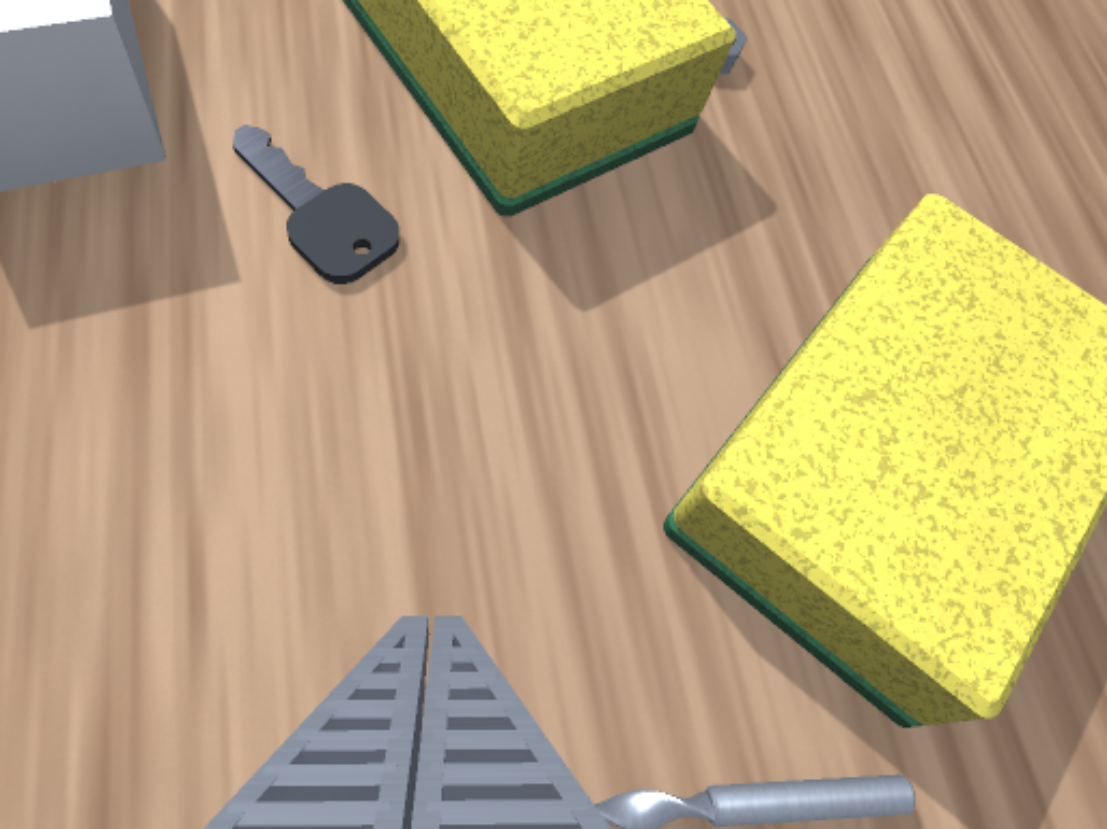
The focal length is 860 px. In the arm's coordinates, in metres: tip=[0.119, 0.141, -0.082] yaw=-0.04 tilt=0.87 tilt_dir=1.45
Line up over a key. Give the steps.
Key: pixel (321, 214)
Where the gripper would land if lowered vertically: (430, 634)
Offset right in the image ≈ -0.026 m
Offset up in the image ≈ 0.088 m
Image right, in the arm's axes = (cos(yaw), sin(yaw)) = (cos(-0.04), sin(-0.04)) = (0.999, -0.040)
Image up, in the arm's axes = (-sin(yaw), cos(yaw)) = (0.040, 0.999)
Move = offset right · image right + offset up · image up = -0.026 · (0.999, -0.040) + 0.088 · (0.040, 0.999) = (-0.022, 0.089) m
Goal = tip + move = (0.119, 0.141) + (-0.022, 0.089) = (0.097, 0.230) m
Length of the move = √((-0.022)² + 0.089²) = 0.092 m
Lined up to begin with (within 0.02 m)? 0.092 ≥ 0.02, so no
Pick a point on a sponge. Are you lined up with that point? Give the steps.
Sponge: pixel (929, 468)
Where the gripper would land if lowered vertically: (430, 634)
Offset right in the image ≈ 0.085 m
Offset up in the image ≈ 0.024 m
Image right, in the arm's axes = (cos(yaw), sin(yaw)) = (cos(-0.04), sin(-0.04)) = (0.999, -0.040)
Image up, in the arm's axes = (-sin(yaw), cos(yaw)) = (0.040, 0.999)
Move = offset right · image right + offset up · image up = 0.085 · (0.999, -0.040) + 0.024 · (0.040, 0.999) = (0.086, 0.021) m
Goal = tip + move = (0.119, 0.141) + (0.086, 0.021) = (0.205, 0.162) m
Length of the move = √(0.086² + 0.021²) = 0.089 m
Lined up (within 0.02 m)? 0.089 ≥ 0.02, so no
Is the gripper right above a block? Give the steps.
Block: pixel (3, 22)
Where the gripper would land if lowered vertically: (430, 634)
Offset right in the image ≈ -0.079 m
Offset up in the image ≈ 0.099 m
Image right, in the arm's axes = (cos(yaw), sin(yaw)) = (cos(-0.04), sin(-0.04)) = (0.999, -0.040)
Image up, in the arm's axes = (-sin(yaw), cos(yaw)) = (0.040, 0.999)
Move = offset right · image right + offset up · image up = -0.079 · (0.999, -0.040) + 0.099 · (0.040, 0.999) = (-0.075, 0.102) m
Goal = tip + move = (0.119, 0.141) + (-0.075, 0.102) = (0.044, 0.243) m
Length of the move = √((-0.075)² + 0.102²) = 0.127 m
Lined up (within 0.02 m)? 0.127 ≥ 0.02, so no
